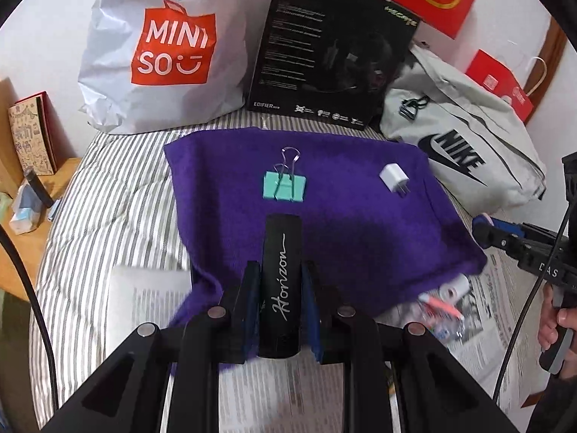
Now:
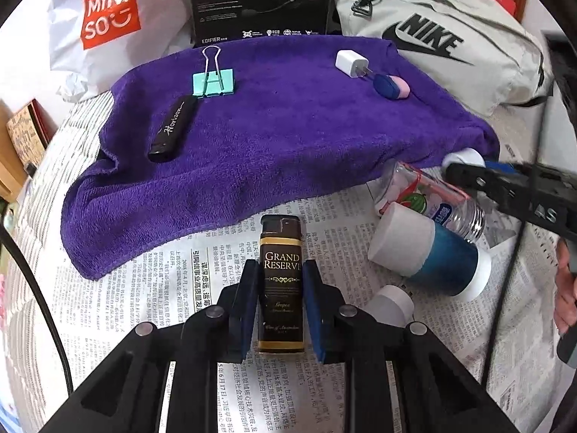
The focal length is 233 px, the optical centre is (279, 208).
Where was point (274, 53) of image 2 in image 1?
[333, 152]
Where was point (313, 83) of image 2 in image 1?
[364, 199]
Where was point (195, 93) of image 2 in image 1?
[266, 194]
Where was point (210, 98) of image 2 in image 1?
[280, 203]
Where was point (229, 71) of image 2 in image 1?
[302, 179]
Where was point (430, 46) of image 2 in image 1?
[456, 161]
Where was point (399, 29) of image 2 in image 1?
[435, 140]
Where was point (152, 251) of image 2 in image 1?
[251, 361]
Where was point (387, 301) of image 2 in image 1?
hidden
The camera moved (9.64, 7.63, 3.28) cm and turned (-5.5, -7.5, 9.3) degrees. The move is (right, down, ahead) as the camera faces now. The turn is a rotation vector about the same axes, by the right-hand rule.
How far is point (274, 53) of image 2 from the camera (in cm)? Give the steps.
Match in image 1: (333, 152)
Lens distortion: too large to triangulate
Estimated depth: about 23.5 cm
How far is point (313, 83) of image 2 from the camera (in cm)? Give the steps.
Match in image 1: (364, 199)
Lens distortion: too large to triangulate
Estimated depth: about 21.9 cm
